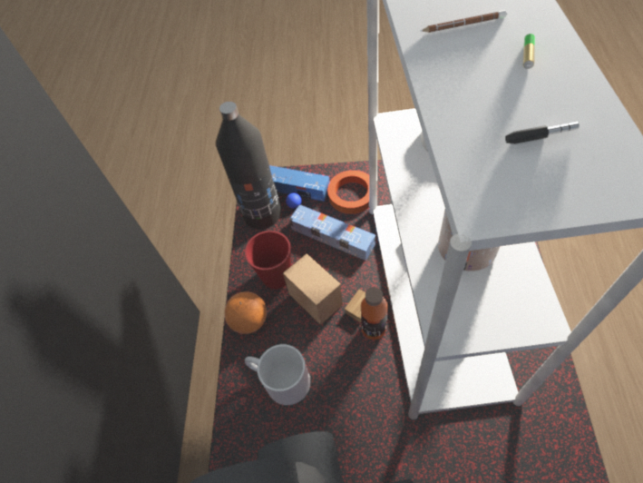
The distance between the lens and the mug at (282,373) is 89.8 cm.
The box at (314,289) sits 89.4 cm from the camera.
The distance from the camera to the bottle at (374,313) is 83.4 cm.
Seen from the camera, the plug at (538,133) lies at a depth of 42.7 cm.
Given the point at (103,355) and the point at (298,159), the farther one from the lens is the point at (298,159).
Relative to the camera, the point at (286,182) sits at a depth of 110.8 cm.
